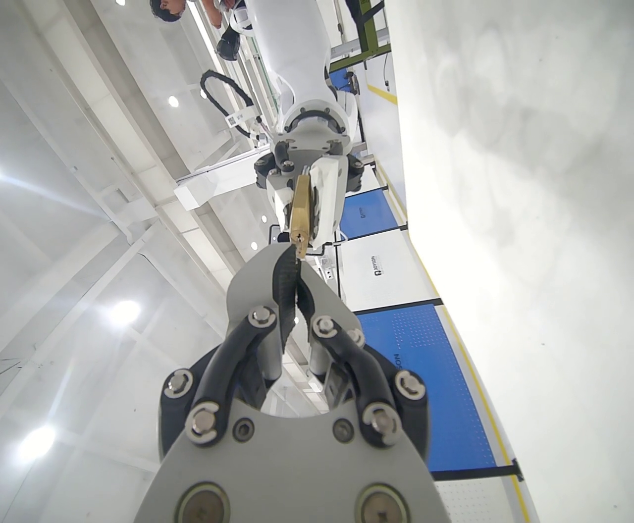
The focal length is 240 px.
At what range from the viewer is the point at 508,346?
0.915 feet

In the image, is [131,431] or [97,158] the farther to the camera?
[97,158]

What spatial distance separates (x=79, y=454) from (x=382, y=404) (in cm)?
317.7

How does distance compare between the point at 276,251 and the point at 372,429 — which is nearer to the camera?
the point at 372,429

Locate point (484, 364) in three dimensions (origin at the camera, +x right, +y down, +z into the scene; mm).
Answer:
(293, 159, 361)

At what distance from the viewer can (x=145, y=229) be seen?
9.683 feet

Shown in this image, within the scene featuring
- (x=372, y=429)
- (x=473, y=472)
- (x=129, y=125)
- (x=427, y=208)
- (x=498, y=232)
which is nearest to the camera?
(x=372, y=429)

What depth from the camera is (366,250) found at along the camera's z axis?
10.843 feet

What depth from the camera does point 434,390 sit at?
1825 mm

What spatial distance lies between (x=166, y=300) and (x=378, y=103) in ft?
13.694

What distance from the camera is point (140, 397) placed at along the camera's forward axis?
249.7 cm

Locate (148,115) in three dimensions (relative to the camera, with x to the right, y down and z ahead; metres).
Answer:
(-2.238, -2.199, 3.346)

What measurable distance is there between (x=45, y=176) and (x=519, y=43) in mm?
3292

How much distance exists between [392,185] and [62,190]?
14.236 feet

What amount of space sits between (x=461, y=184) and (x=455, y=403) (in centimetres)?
204.7

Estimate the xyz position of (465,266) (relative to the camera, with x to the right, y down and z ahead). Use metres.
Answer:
(0.262, 0.004, 0.365)

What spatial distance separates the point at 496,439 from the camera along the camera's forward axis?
1479mm

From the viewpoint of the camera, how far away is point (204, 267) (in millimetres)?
3862

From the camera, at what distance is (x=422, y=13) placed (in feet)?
0.971

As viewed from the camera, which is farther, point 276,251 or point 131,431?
point 131,431

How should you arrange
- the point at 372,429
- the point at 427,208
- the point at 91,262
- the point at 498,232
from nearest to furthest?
the point at 372,429, the point at 498,232, the point at 427,208, the point at 91,262

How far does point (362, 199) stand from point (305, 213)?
4461 millimetres

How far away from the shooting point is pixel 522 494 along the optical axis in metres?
1.217
